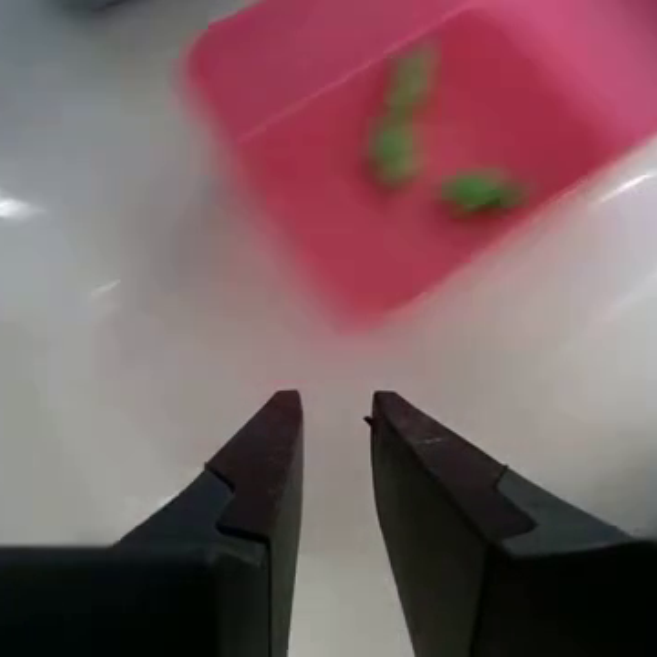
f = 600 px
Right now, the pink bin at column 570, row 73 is 25 cm from the gripper tips.
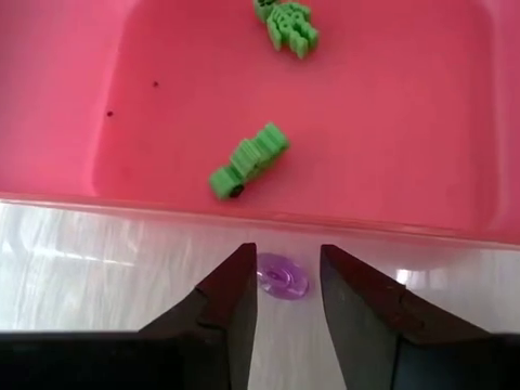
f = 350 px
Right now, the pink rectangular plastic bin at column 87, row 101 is 11 cm from the gripper tips.
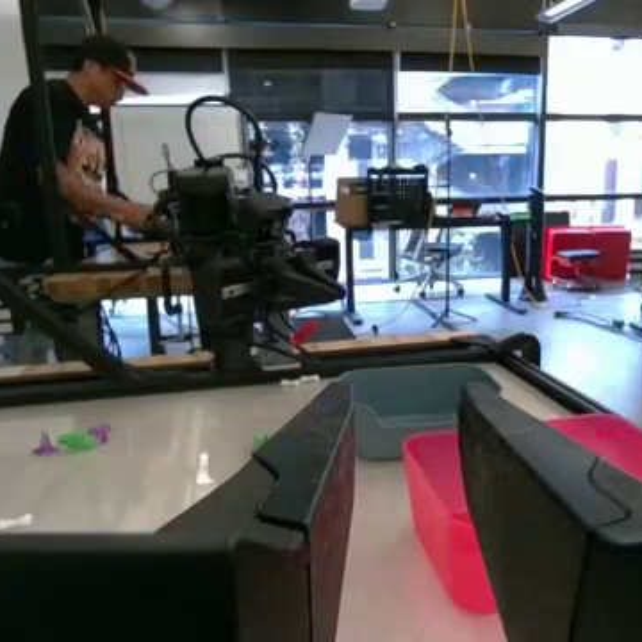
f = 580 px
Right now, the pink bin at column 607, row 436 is 41 cm from the gripper tips.
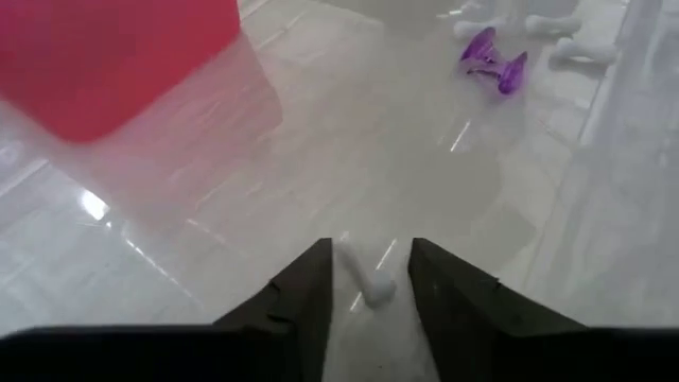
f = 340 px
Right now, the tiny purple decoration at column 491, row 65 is 10 cm from the gripper tips.
